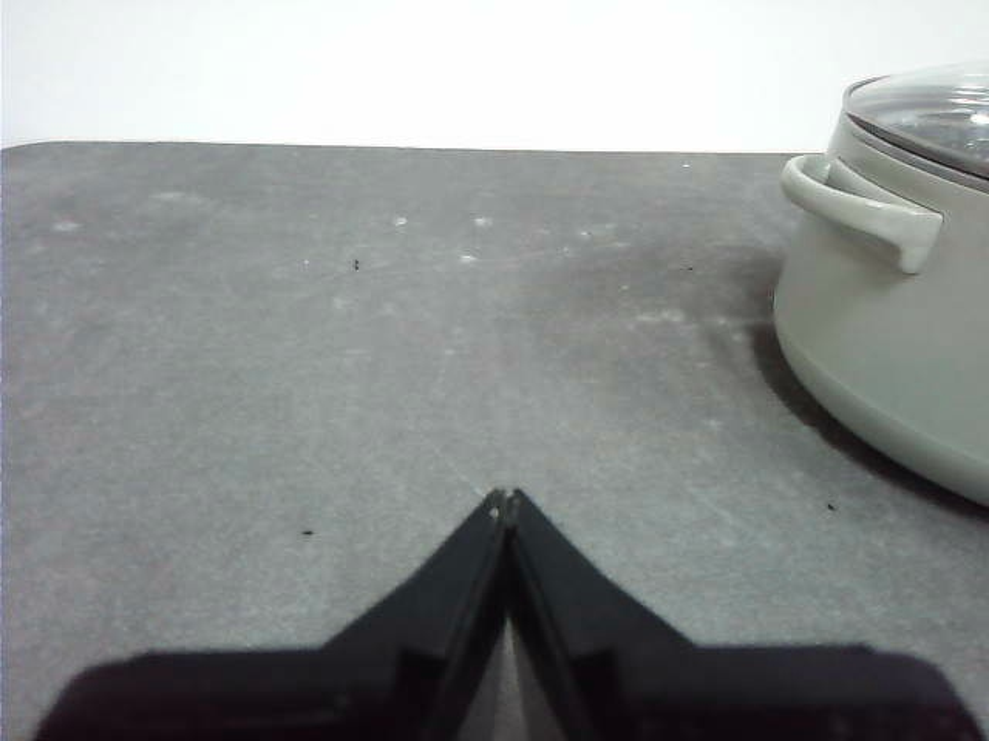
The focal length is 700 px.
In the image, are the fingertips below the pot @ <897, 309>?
yes
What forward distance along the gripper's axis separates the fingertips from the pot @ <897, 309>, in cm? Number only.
16.1
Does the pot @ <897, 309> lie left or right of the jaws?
right
